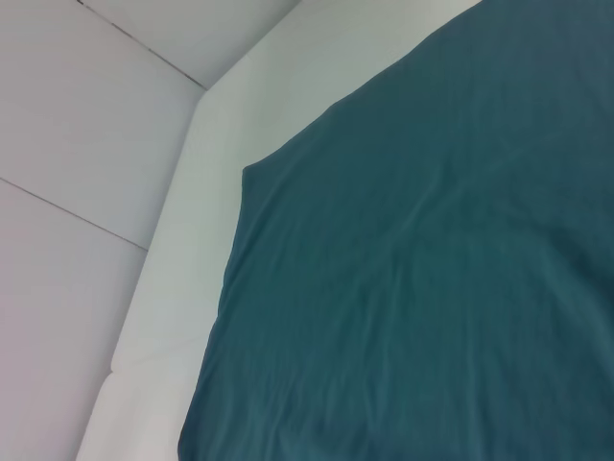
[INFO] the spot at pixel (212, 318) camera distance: 27.6 inches
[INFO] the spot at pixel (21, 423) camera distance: 32.0 inches
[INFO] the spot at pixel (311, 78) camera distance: 31.9 inches
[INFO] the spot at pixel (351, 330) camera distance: 19.2 inches
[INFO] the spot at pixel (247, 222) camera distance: 29.3 inches
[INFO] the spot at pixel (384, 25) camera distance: 28.0 inches
